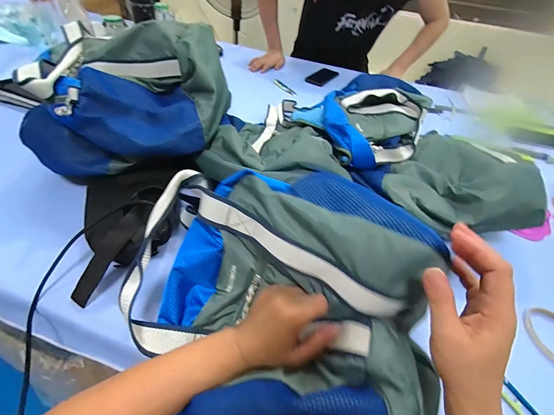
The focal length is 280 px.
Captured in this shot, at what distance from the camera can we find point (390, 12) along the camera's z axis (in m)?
1.040

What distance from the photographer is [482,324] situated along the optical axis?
0.701 ft

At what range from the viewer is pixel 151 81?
0.536 metres

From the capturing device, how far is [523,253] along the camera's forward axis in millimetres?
522

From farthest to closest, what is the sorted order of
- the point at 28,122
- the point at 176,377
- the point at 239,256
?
1. the point at 28,122
2. the point at 239,256
3. the point at 176,377

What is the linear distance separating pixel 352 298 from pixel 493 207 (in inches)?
12.03

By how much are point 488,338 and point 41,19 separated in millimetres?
1506

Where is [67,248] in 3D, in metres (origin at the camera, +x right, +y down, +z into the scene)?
(-0.300, 0.059, 0.400)

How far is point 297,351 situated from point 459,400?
142mm

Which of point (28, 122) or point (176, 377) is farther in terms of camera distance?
point (28, 122)

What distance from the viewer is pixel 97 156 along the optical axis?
0.492 metres

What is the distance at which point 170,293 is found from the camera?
0.348 m

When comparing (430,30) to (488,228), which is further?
(430,30)

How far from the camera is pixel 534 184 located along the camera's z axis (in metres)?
0.439

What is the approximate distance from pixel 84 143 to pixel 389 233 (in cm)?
51.7

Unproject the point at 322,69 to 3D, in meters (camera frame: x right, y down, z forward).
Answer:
(0.178, -0.542, 1.094)

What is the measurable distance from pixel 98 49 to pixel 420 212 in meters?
0.612

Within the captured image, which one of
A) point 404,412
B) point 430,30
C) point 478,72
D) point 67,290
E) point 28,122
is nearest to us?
point 404,412

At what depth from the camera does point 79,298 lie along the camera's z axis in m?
0.385

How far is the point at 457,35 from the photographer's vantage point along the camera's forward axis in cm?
169.8

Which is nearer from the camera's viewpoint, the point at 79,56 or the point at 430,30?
the point at 79,56

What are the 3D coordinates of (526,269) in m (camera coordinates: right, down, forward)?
(0.445, 0.110, 0.497)

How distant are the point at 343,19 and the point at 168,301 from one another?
3.667ft
